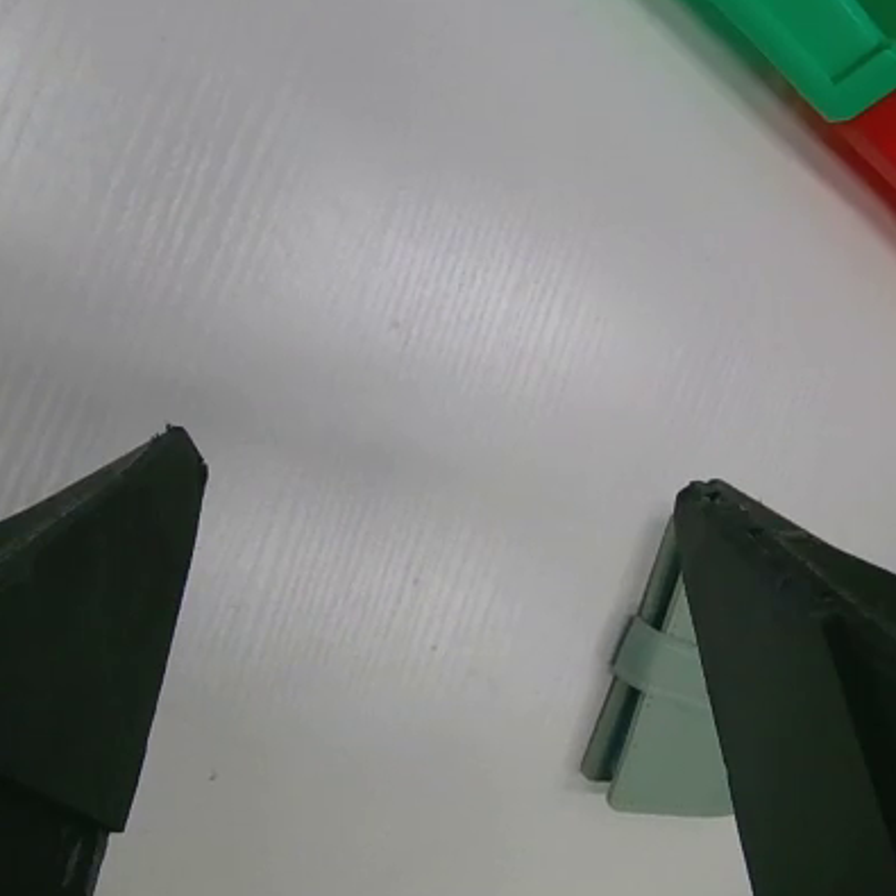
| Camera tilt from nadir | 30° |
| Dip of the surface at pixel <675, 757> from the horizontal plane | 4° |
